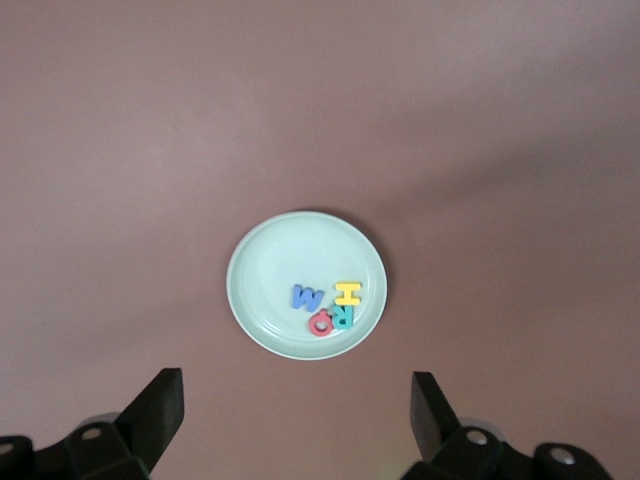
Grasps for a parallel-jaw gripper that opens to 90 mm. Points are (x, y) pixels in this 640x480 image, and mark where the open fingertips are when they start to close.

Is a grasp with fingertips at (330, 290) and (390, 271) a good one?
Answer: Yes

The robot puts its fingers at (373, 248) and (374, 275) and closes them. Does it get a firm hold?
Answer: No

